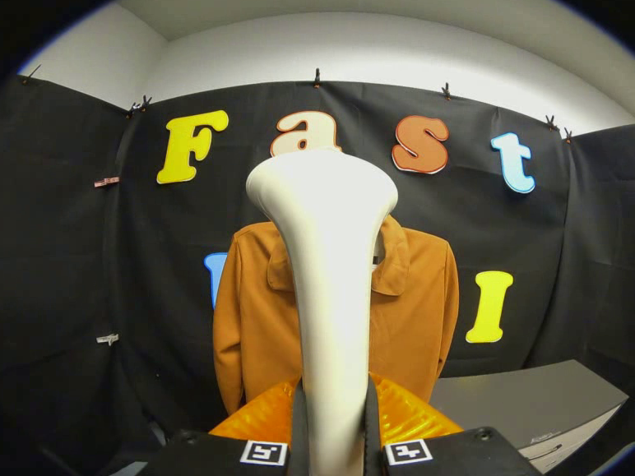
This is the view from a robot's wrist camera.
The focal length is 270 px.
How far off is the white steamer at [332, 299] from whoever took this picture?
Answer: 0.113 m
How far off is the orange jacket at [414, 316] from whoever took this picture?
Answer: 0.406 m
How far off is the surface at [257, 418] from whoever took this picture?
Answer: 0.083 m
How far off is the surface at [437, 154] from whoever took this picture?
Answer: 0.811 m
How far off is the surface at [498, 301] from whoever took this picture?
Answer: 0.786 m
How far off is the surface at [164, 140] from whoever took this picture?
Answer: 0.873 m
